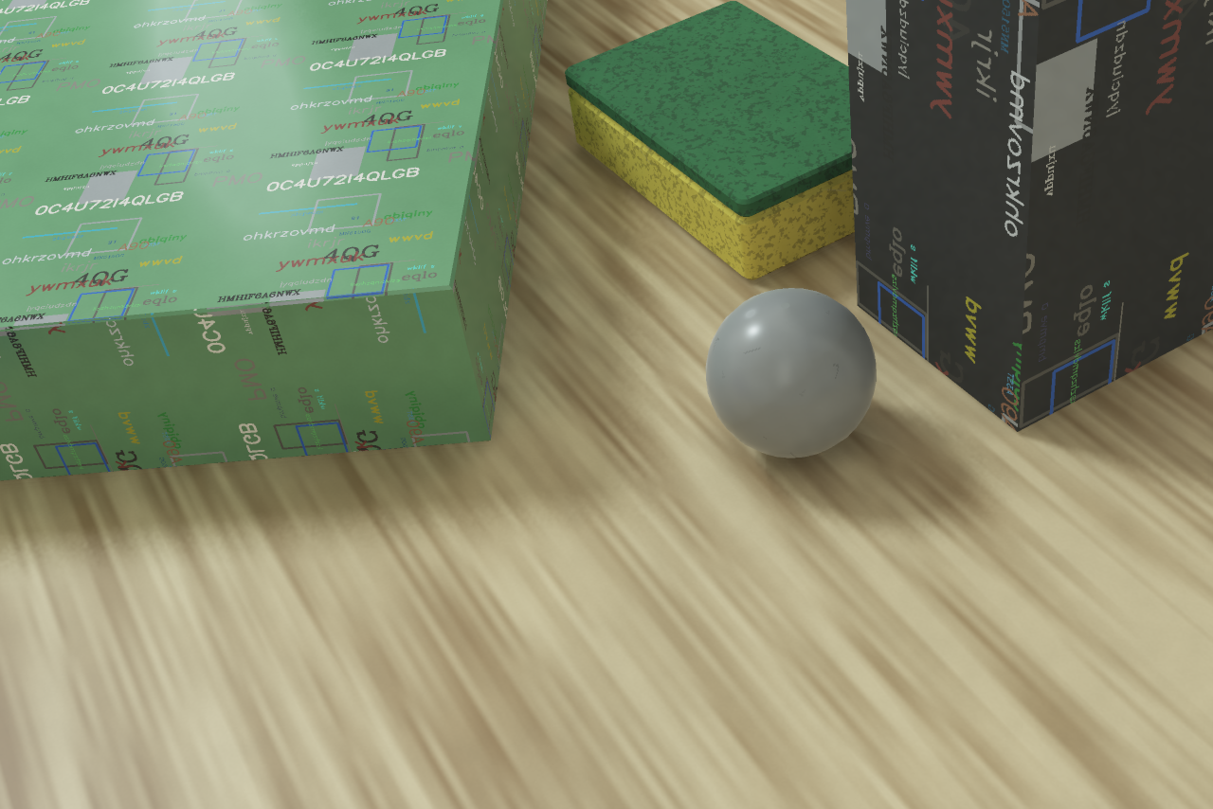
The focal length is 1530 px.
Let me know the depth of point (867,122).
38.9 centimeters
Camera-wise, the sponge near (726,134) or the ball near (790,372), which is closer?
The ball
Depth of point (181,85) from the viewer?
48.2 centimeters
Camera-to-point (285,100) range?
46.5 centimeters
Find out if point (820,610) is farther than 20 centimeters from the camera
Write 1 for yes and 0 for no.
1
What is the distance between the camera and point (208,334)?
39.2 centimeters
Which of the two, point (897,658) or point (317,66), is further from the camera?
Point (317,66)
